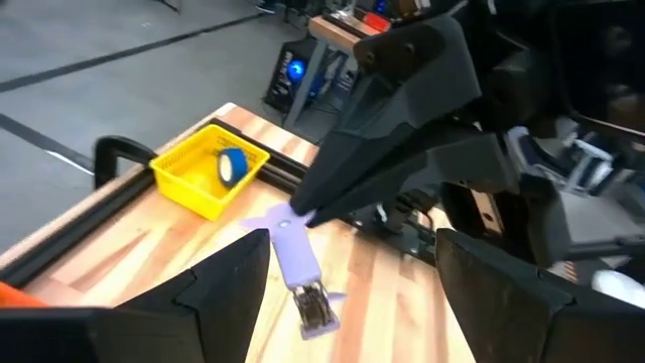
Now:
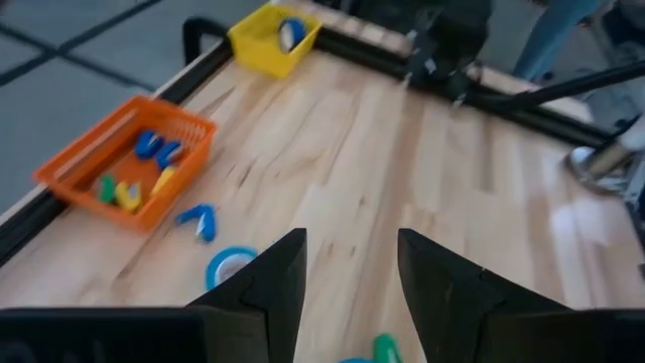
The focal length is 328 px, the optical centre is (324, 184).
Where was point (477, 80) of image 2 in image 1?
[428, 230]
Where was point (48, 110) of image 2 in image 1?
out of view
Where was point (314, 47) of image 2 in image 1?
[257, 179]
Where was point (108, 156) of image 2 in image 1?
out of view
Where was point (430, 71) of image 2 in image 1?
[381, 218]
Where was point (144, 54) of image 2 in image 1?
[74, 117]
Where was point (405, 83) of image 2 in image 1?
[354, 230]
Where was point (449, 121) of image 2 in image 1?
[401, 280]
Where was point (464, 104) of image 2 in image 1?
[415, 258]
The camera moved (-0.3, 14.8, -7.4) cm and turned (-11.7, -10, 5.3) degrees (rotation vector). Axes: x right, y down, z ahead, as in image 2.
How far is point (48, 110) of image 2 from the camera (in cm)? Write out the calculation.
Match in image 1: out of view, so can't triangulate
Estimated depth ≈ 147.7 cm
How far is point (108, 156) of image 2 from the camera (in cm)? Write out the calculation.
Match in image 1: out of view, so can't triangulate
Estimated depth ≈ 37.7 cm
